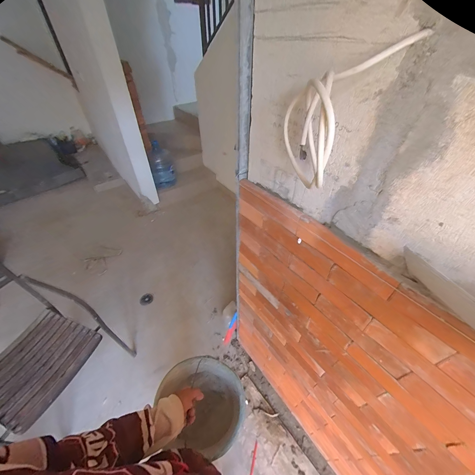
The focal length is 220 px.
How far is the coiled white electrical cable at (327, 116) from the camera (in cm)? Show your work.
Endpoints: (426, 28), (309, 189)
Real span: about 30.5 cm
Span in pixels = sqrt((426 - 309)^2 + (189 - 28)^2) = 199 px
Depth = focal length * real span / span in pixels = 220 * 30.5 / 199 = 33.7 cm
